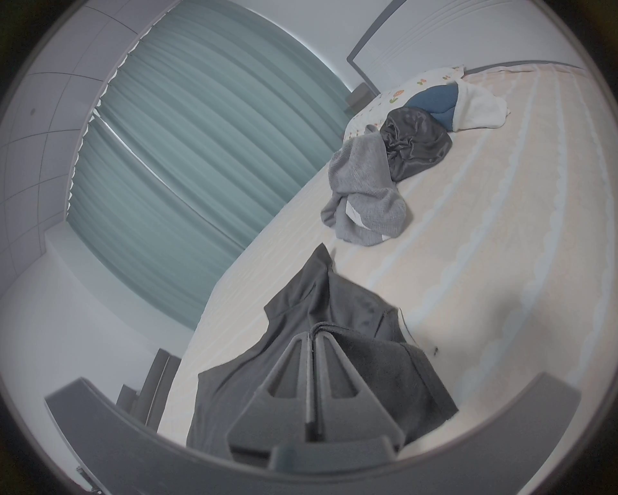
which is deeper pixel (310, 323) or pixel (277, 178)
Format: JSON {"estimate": "pixel (277, 178)"}
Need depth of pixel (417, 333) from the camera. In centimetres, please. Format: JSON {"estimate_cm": 12.6}
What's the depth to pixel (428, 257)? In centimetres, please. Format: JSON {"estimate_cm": 16.4}
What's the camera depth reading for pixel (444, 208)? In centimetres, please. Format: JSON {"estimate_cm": 18.0}
